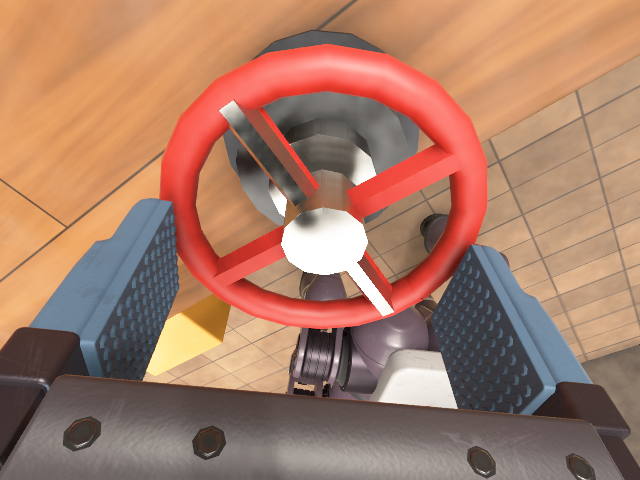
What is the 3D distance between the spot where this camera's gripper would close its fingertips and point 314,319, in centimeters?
3.6

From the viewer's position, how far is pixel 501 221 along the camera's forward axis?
1183 mm

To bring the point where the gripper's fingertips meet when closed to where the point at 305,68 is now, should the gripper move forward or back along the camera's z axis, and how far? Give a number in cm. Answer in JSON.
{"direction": "back", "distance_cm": 3.4}

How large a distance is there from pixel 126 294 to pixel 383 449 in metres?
0.063

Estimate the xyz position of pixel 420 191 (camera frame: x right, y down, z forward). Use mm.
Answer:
(295, -142, 1114)

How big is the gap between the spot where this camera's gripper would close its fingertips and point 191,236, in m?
0.045

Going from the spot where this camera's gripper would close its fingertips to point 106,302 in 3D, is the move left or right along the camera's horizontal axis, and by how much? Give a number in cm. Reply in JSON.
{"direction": "left", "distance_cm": 4.5}

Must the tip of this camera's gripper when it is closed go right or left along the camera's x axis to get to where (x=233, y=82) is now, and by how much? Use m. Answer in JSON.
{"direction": "left", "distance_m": 0.022}

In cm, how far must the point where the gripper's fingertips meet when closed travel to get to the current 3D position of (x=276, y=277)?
120.9

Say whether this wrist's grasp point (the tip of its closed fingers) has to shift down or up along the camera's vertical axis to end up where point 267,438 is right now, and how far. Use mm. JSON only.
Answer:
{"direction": "down", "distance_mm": 21}

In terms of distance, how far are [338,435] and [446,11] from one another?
16.4 cm

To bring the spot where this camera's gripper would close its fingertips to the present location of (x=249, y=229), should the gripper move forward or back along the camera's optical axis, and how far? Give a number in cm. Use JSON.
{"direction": "forward", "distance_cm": 9.3}

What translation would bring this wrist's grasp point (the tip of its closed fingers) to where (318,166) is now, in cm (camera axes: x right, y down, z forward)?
(0.0, -3.7, 1.5)

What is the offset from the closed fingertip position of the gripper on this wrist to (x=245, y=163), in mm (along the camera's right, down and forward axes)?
(-31, -42, 31)

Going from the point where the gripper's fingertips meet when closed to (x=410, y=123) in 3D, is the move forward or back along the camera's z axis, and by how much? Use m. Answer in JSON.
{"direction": "forward", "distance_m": 0.050}

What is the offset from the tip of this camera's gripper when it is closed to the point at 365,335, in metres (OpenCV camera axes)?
(0.085, 0.168, 0.574)

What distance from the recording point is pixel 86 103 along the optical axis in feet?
0.583

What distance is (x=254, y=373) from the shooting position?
1.687m

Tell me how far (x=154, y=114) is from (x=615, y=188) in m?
1.330

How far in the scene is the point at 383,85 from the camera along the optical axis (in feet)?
0.326
